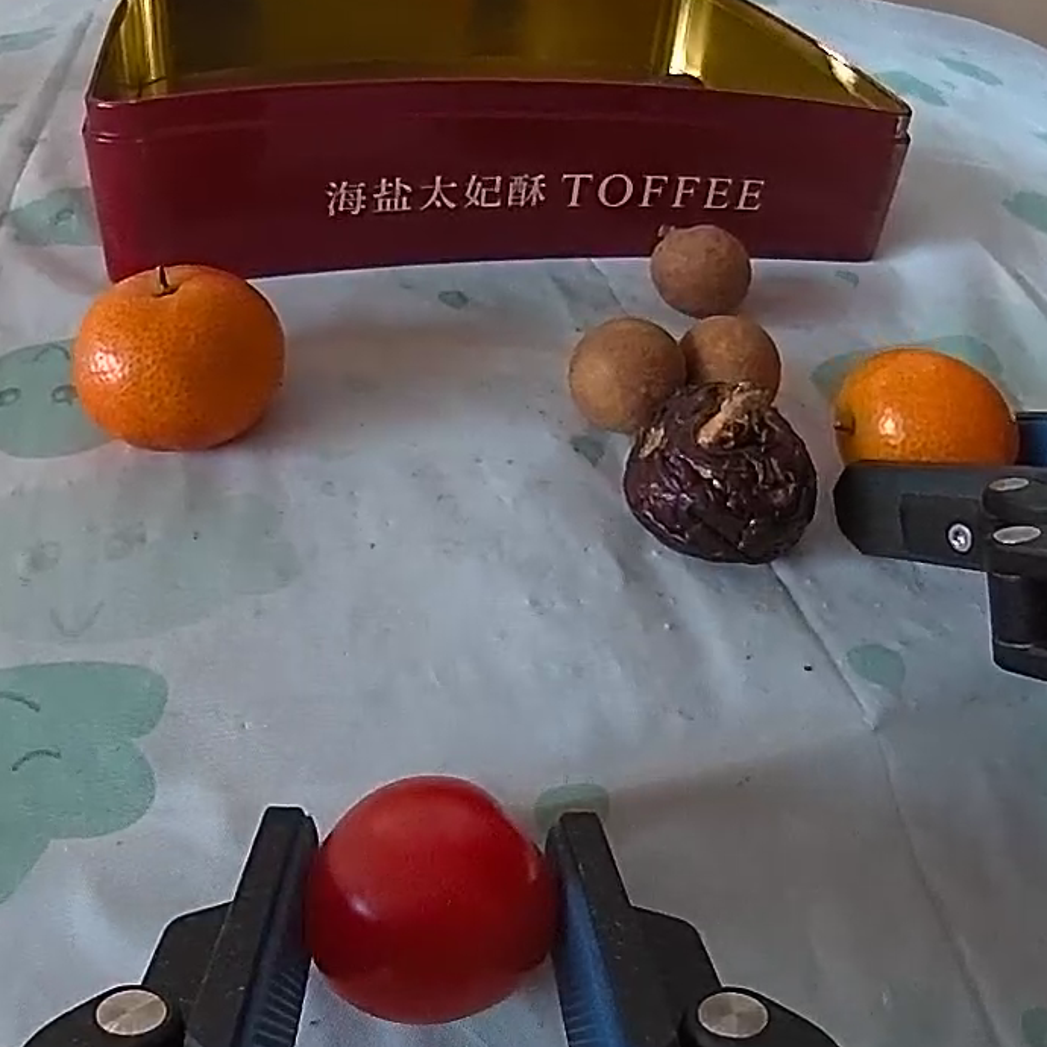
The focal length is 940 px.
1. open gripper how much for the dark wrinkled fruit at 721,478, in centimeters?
3.4 cm.
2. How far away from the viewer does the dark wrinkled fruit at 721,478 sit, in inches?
6.2 in.
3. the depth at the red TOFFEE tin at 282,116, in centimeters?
19.7 cm.
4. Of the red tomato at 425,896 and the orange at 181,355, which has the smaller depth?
The red tomato.
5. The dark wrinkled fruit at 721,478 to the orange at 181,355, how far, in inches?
3.9 in.
